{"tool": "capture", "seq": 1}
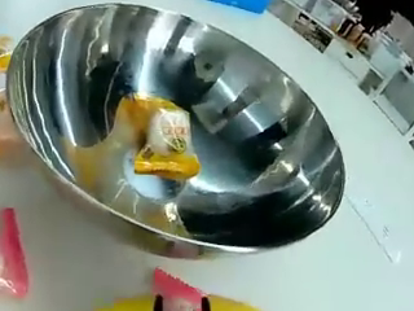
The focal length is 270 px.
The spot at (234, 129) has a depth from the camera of 7.9 in.
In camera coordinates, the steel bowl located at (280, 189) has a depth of 6.6 in.
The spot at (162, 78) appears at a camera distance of 8.4 in.
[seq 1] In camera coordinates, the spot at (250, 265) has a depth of 7.3 in.
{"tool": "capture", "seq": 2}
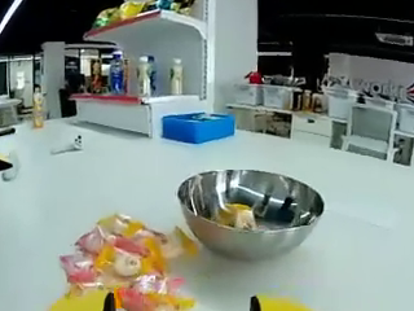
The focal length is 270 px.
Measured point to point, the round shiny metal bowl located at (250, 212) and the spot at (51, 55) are 295.5 in apart.
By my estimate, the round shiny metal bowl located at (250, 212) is 16.6 in from the camera.
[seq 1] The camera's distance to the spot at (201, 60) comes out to 8.4 in.
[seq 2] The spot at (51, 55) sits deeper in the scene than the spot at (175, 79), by 187.5 in.
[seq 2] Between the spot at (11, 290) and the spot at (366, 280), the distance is 18.5 in.
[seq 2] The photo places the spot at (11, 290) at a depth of 9.6 in.
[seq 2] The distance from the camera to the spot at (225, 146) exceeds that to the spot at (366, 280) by 28.2 in.
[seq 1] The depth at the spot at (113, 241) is 6.1 in.
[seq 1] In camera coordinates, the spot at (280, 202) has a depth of 6.3 in.
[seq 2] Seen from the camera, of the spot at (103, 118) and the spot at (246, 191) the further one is the spot at (103, 118).
